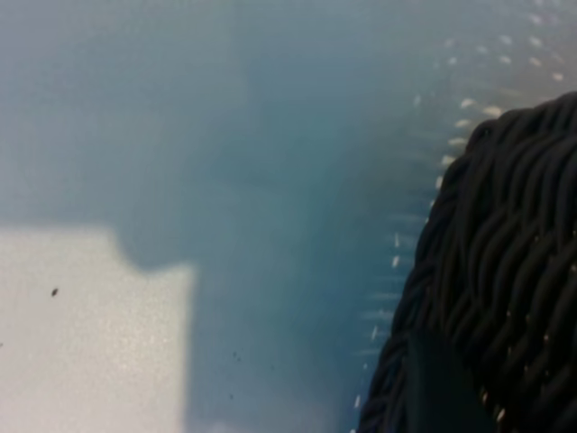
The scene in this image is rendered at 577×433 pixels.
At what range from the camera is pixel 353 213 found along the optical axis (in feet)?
0.451

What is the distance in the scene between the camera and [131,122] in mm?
106

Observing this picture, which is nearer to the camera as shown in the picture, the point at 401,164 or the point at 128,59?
the point at 128,59

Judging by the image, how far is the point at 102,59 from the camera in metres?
0.101

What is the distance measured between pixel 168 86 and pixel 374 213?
6.9cm

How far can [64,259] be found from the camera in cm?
10.6

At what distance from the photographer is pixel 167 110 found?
10.9 centimetres

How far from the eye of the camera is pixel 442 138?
14.5cm

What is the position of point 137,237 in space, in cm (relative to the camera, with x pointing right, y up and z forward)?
(-3.8, -0.8, 11.2)

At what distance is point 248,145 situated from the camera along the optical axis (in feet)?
0.392

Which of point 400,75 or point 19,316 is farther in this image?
point 400,75

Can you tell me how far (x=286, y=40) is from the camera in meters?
0.118

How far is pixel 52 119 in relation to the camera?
0.100m

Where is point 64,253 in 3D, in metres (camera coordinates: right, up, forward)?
(-0.052, -0.011, 0.106)

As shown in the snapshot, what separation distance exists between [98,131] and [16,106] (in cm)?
1.6

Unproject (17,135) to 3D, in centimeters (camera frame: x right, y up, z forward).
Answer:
(-5.7, 1.4, 9.8)

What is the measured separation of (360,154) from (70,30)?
78mm

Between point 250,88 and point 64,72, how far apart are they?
41 millimetres

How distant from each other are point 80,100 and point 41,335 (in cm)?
5.4

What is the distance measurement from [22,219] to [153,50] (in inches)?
1.83

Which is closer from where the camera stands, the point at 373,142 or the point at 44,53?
the point at 44,53
